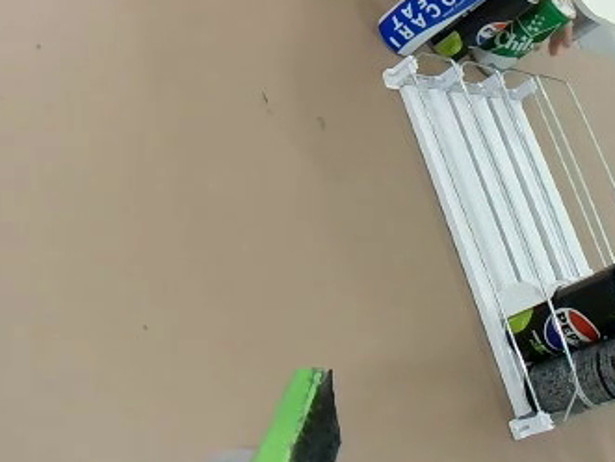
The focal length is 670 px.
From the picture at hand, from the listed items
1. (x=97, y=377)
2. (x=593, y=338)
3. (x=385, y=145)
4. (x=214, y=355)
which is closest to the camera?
(x=97, y=377)

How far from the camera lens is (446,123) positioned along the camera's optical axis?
0.678m

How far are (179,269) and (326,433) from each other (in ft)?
1.071

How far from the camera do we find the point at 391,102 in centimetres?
64.7

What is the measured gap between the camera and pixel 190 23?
53.4 cm

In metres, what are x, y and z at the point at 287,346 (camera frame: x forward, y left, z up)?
(0.476, 0.016, -0.082)

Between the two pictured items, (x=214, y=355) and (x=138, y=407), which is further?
(x=214, y=355)

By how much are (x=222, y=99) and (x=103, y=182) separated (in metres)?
0.132

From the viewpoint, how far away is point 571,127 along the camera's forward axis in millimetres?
861

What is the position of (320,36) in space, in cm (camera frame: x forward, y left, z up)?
(62.6, -1.0, 18.6)

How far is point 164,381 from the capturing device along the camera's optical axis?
1.357 feet

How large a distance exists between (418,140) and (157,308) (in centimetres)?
33.1

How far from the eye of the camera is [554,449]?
59.6 cm

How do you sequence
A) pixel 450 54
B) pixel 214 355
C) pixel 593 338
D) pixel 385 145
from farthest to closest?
pixel 450 54 → pixel 385 145 → pixel 593 338 → pixel 214 355

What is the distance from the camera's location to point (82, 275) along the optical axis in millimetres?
408

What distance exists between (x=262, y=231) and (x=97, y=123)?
14.5 cm

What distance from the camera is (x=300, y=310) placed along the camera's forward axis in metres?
0.494

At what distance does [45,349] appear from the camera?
377 millimetres

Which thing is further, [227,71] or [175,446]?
[227,71]

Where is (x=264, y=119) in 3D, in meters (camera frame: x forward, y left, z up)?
(0.545, 0.036, 0.090)

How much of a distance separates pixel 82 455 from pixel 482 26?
0.577 m

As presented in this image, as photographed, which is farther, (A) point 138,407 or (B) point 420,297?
(B) point 420,297

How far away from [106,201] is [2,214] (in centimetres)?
7.3
